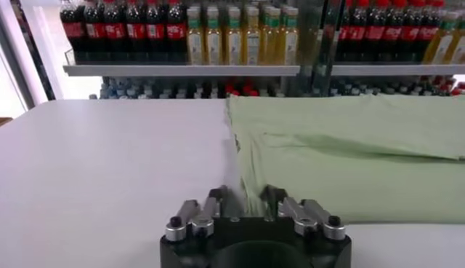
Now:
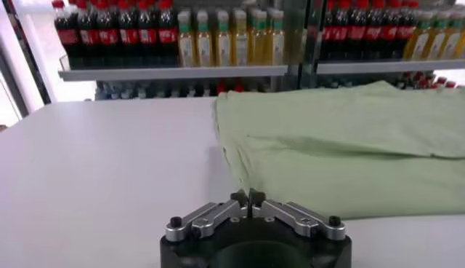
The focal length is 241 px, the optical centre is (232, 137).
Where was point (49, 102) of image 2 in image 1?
[52, 97]
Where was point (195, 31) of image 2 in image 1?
[204, 27]
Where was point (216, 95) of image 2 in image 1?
[225, 95]
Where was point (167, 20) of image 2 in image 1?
[176, 14]
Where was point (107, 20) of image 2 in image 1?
[114, 13]
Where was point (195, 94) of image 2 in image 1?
[202, 92]
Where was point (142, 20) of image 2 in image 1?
[150, 14]
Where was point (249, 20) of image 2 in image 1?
[261, 16]
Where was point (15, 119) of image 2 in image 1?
[21, 111]
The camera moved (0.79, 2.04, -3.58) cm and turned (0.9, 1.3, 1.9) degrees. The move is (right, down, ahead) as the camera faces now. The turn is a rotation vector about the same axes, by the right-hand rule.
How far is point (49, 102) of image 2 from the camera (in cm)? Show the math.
Match in image 1: (52, 97)
Lens distortion: small
With the camera's turn undone = (52, 97) rotated by (-0.9, -1.3, -1.9) degrees = (43, 106)
Parallax in x = 43 - 49 = -6 px, too small to triangulate
Depth by eye ≈ 86.9 cm
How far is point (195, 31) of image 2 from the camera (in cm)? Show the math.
Match in image 1: (204, 27)
Lens distortion: small
With the camera's turn undone = (204, 27) rotated by (-0.9, -1.3, -1.9) degrees = (195, 32)
Parallax in y = 32 - 31 = 1 px, too small to triangulate
Depth by eye ≈ 92.7 cm
